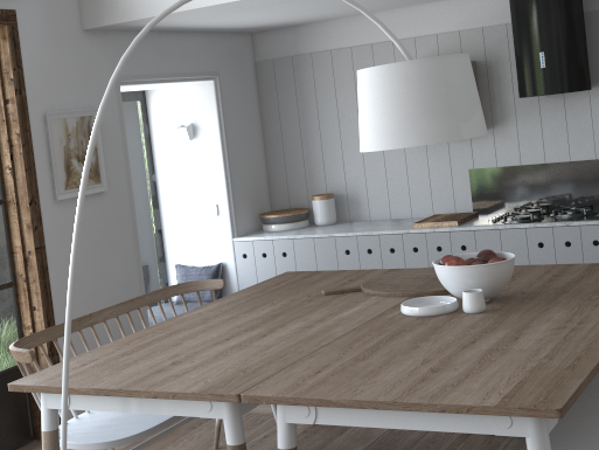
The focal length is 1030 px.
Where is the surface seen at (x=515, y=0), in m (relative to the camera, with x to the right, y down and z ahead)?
(1.26, -1.32, 6.09)

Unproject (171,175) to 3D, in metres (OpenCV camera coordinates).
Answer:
(-0.90, -0.34, 7.17)

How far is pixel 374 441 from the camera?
4.87 meters

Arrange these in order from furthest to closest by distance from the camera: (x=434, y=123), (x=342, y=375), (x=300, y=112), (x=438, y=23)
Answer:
1. (x=300, y=112)
2. (x=438, y=23)
3. (x=434, y=123)
4. (x=342, y=375)

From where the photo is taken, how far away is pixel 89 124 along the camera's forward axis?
5.67 meters

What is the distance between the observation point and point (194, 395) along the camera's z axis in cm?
315

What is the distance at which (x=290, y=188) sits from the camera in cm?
739

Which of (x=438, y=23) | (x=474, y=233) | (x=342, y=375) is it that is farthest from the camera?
(x=438, y=23)

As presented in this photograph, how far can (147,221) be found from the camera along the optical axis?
7.15m

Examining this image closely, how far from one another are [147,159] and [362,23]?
68.9 inches

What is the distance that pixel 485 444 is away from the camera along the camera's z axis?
15.3 feet

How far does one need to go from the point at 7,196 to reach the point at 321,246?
2.19 m

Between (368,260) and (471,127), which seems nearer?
(471,127)

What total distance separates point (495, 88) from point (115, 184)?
8.17 ft

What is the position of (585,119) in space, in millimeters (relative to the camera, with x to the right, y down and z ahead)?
(1734, -644, 6378)

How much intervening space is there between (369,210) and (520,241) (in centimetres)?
132

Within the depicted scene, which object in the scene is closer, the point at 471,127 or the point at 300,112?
the point at 471,127

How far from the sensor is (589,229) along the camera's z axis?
590 centimetres

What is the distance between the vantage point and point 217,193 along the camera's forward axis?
701cm

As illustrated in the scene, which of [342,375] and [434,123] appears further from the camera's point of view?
[434,123]

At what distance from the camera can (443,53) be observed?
6.72 metres

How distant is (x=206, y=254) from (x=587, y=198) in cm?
253

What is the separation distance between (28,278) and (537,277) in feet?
8.44
